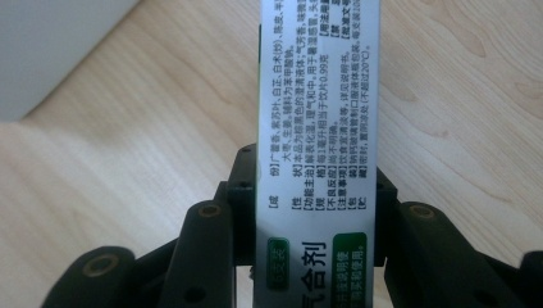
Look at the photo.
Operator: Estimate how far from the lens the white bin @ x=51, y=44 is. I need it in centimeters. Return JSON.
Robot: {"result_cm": 15.6}
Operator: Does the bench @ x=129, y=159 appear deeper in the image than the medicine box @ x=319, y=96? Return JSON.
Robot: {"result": true}
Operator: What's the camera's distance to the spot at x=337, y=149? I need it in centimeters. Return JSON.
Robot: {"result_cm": 7.1}
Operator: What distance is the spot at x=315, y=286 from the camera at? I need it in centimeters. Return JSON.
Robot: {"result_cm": 7.1}
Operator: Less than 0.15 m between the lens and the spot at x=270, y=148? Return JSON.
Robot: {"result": true}
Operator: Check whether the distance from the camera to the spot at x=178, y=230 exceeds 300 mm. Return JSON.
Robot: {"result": false}
